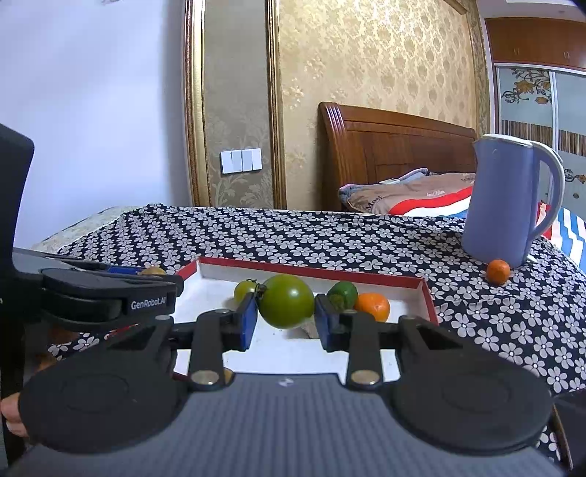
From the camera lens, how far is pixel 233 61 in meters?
0.952

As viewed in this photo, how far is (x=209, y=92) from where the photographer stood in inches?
37.39

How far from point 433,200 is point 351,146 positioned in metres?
0.473

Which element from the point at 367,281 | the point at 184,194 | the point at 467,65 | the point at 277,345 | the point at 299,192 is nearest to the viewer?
the point at 277,345

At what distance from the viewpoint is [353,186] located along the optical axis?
1240mm

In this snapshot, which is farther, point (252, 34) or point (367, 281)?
point (252, 34)

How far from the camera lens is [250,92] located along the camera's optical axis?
1.027 meters

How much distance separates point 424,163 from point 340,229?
1.336 meters

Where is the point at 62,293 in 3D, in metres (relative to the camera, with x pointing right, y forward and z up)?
(-0.092, 0.083, -0.025)

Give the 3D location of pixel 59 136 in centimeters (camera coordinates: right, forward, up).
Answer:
(-87.6, 74.2, 37.3)

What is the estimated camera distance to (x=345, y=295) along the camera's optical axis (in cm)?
26.5

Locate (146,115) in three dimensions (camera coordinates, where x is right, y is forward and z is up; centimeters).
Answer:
(-55.7, 92.5, 46.7)

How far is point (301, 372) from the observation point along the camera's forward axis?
0.234m

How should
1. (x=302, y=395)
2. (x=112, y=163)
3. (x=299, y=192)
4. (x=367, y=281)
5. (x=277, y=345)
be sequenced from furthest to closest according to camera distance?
1. (x=299, y=192)
2. (x=112, y=163)
3. (x=367, y=281)
4. (x=277, y=345)
5. (x=302, y=395)

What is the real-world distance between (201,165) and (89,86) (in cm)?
60.1

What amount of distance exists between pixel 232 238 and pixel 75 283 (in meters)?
0.464

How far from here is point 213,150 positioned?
3.374 feet

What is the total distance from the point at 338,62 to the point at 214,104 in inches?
28.37

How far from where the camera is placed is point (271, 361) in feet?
0.813

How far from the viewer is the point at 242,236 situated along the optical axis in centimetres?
56.4

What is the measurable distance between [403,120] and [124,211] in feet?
5.079

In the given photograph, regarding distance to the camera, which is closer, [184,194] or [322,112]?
[184,194]
